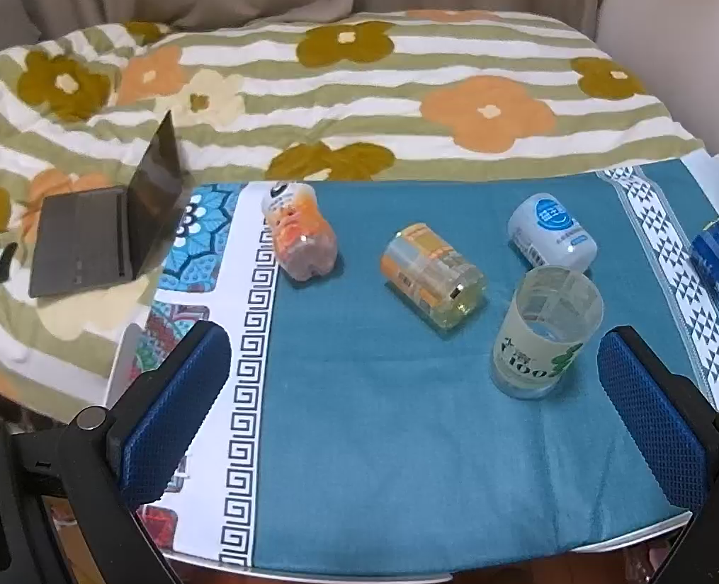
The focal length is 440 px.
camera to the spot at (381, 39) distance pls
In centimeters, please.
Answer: About 100.7 cm
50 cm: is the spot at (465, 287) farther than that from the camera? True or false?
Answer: False
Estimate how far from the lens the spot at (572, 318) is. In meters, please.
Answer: About 0.295 m
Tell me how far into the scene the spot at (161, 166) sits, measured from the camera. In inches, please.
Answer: About 30.4 in
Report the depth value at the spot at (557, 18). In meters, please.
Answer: About 1.246 m
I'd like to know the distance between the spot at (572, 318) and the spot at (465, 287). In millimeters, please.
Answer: About 89 mm
